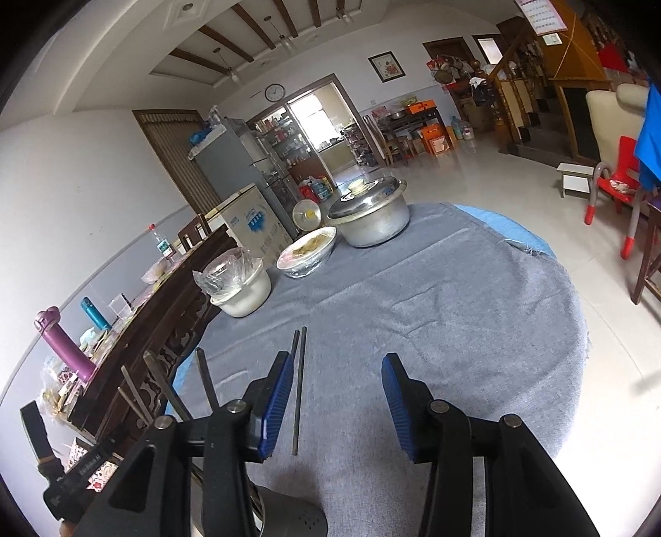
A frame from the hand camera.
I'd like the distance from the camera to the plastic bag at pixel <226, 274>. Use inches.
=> 23 inches
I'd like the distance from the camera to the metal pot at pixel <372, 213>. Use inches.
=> 21 inches
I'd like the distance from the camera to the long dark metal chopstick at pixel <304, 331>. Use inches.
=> 18 inches
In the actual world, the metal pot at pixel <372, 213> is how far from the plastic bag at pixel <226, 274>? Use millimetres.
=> 377 millimetres
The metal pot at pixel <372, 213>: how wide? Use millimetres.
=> 192 millimetres
